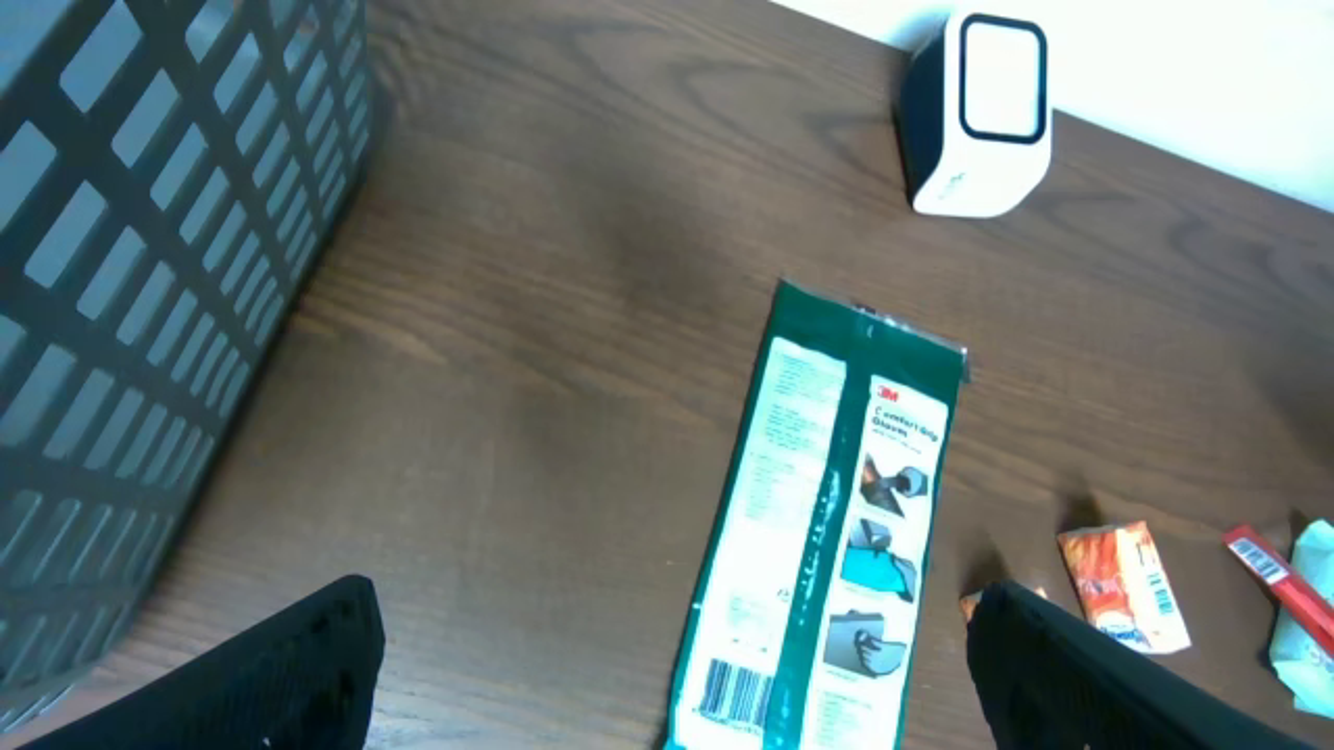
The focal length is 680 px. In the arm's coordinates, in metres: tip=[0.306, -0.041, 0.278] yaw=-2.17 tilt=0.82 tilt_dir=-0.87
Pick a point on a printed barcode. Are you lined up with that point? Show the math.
Printed barcode: pixel (728, 690)
Spot straight below the gripper: (520, 607)
Gap right in the picture ≈ 0.112 m
Gap up in the picture ≈ -0.042 m
Picture right, in the arm's axes = (cos(yaw), sin(yaw)) = (cos(-2.17), sin(-2.17)) = (-0.564, -0.826)
Picture up, in the arm's axes = (-sin(yaw), cos(yaw)) = (0.826, -0.564)
Move = gap right × picture right + gap up × picture up = 0.112 × (-0.564, -0.826) + (-0.042) × (0.826, -0.564) = (-0.098, -0.069) m
New position = tip + move = (0.306, -0.041) + (-0.098, -0.069) = (0.208, -0.110) m
Length of the move = √((-0.098)² + (-0.069)²) = 0.120 m
Lined up (within 0.02 m)? 0.120 ≥ 0.02, so no
